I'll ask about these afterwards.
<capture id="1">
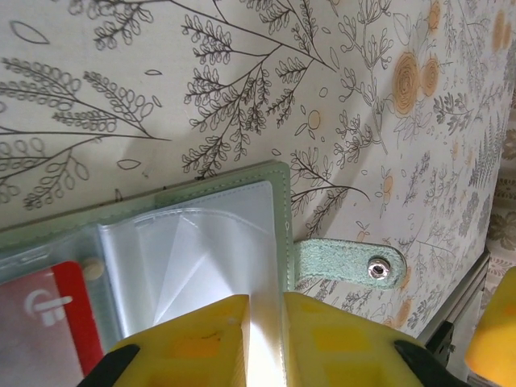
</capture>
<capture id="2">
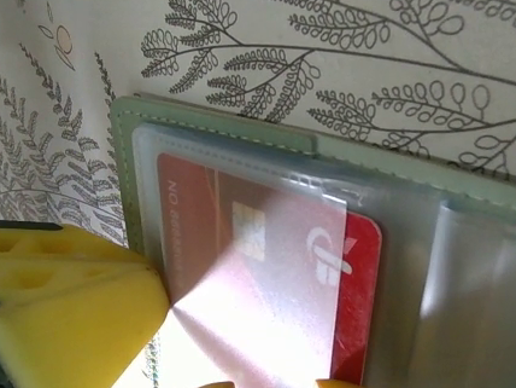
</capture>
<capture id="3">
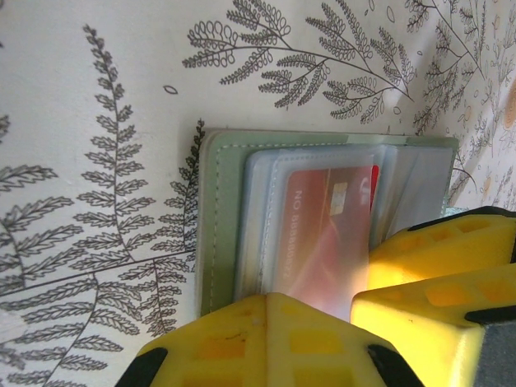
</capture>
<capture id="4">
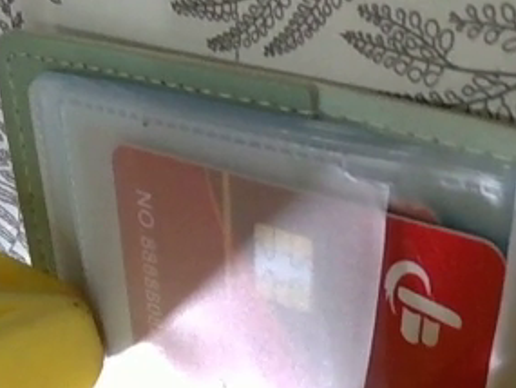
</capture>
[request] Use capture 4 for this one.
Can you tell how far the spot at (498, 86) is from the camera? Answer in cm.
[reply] That's 7.1 cm.
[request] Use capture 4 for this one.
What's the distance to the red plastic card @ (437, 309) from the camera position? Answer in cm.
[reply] Looks like 8.0 cm.
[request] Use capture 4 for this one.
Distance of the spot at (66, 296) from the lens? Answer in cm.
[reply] Roughly 11.6 cm from the viewpoint.
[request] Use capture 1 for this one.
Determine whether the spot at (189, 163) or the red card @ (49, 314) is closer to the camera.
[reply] The red card @ (49, 314) is in front.
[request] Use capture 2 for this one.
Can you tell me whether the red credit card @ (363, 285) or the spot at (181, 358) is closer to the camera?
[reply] I'd say the red credit card @ (363, 285).
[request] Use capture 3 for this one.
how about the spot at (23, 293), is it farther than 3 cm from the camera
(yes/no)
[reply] yes
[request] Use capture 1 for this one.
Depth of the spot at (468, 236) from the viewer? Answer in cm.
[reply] It's about 40.8 cm away.
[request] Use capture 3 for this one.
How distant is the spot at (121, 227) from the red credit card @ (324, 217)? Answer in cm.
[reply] Looks like 6.1 cm.
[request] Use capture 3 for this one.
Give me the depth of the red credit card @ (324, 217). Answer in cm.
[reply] Maybe 10.3 cm.
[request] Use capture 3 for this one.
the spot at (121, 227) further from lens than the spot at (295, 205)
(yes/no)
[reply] no
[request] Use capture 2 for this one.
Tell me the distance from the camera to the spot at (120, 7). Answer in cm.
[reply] Roughly 11.3 cm.
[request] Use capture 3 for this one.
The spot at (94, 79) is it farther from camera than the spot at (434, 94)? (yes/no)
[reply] no
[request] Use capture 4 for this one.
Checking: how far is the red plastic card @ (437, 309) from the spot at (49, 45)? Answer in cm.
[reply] It comes to 7.1 cm.
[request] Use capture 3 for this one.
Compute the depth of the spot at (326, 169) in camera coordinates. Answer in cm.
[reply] Roughly 9.7 cm from the viewpoint.
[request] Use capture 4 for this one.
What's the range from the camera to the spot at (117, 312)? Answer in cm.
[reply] 11.8 cm.
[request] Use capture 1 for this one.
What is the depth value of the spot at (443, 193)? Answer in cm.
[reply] 29.8 cm.
